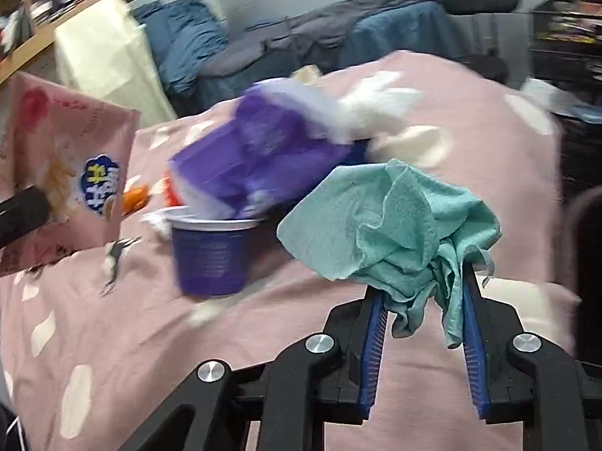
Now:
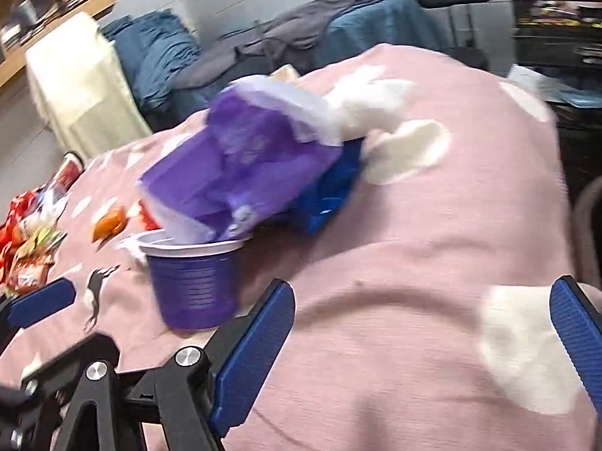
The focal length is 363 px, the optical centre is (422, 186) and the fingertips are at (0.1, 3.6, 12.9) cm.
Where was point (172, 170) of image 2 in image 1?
[199, 154]
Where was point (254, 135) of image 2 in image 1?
[273, 130]
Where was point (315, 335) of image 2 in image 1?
[313, 304]
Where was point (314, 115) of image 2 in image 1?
[327, 116]
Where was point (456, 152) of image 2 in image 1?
[454, 158]
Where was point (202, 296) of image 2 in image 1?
[217, 267]
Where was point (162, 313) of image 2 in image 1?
[180, 280]
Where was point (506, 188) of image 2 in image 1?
[497, 192]
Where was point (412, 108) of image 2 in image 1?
[418, 115]
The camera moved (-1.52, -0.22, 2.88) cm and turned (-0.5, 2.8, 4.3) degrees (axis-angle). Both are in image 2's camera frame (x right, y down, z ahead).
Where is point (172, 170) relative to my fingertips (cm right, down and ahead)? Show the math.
Same point in image 1: (199, 154)
Lens distortion: too large to triangulate
Depth by eye ≈ 19.6 cm
Right of the camera ≈ -16.4 cm
Down from the camera ≈ -1.1 cm
Offset = (right, down, depth) − fingertips = (-16.4, -1.1, 19.6) − (0.1, 3.6, 12.9) = (-16.5, -4.7, 6.7) cm
Between the fingers? no
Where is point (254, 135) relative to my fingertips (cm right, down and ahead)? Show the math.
Same point in image 1: (273, 130)
Lens distortion: too large to triangulate
Depth by eye ≈ 20.2 cm
Right of the camera ≈ -10.2 cm
Down from the camera ≈ -3.1 cm
Offset = (right, down, depth) − fingertips = (-10.2, -3.1, 20.2) − (0.1, 3.6, 12.9) = (-10.3, -6.7, 7.3) cm
Between the fingers? no
